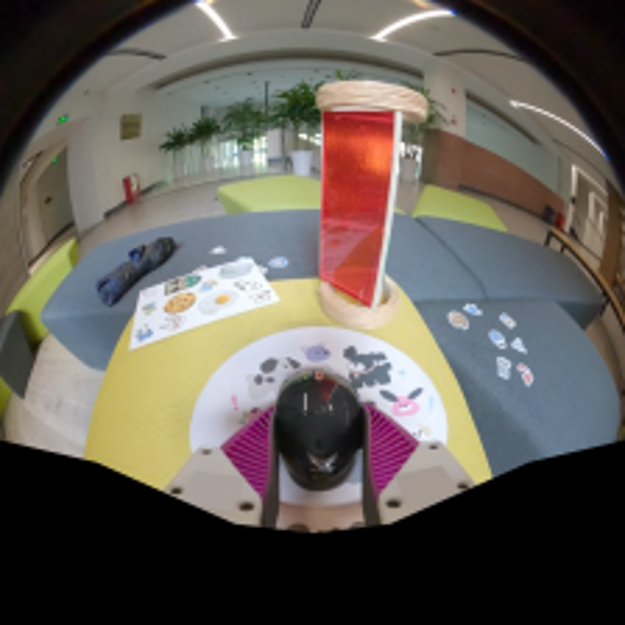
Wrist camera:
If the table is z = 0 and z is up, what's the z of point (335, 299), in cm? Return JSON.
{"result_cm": 2.0}
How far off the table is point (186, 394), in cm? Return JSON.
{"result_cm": 0.0}
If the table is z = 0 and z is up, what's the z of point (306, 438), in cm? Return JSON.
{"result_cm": 6.9}
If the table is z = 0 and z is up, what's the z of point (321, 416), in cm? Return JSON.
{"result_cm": 7.1}
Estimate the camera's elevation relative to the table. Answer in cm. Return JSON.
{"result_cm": 19.2}
